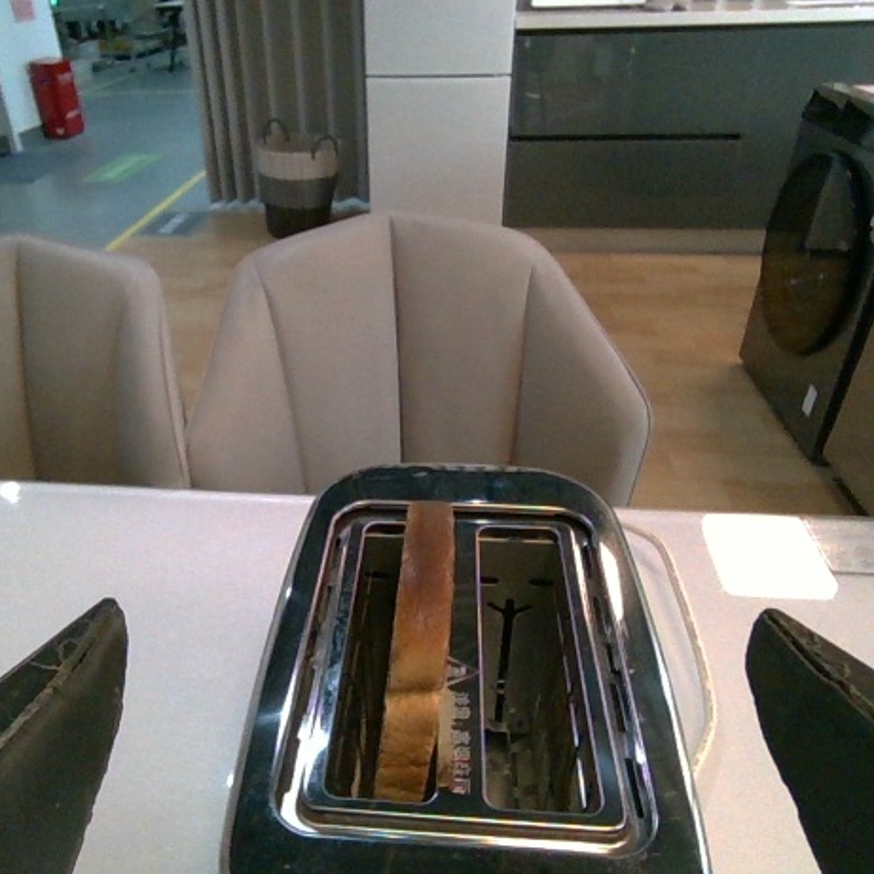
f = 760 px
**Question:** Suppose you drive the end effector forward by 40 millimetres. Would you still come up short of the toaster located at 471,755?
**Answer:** yes

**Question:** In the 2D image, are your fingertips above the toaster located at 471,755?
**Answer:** yes

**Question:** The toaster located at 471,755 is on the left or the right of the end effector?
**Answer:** right

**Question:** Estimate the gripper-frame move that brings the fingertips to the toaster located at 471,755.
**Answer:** 24 millimetres right, then 140 millimetres down, then 92 millimetres forward

